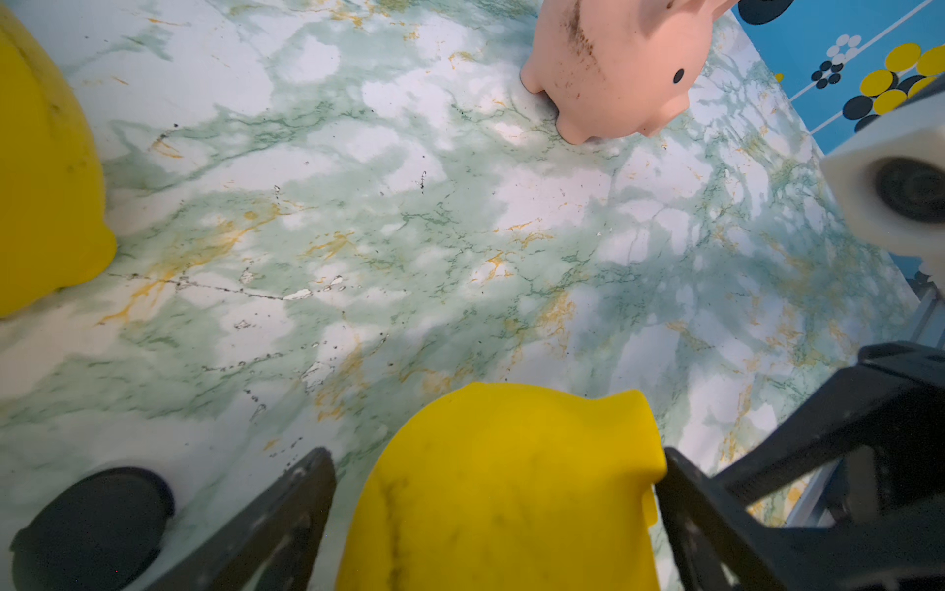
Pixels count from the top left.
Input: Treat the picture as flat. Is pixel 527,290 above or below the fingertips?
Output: above
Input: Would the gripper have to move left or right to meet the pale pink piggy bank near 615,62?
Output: right
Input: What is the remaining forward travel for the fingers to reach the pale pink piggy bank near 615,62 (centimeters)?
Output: 16.5
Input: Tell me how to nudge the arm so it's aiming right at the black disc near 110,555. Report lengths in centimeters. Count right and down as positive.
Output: (-12.1, 3.4)
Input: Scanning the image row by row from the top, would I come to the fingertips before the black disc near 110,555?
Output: yes
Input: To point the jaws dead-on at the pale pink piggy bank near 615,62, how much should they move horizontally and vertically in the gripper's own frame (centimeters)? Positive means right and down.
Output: (7.5, -10.6)
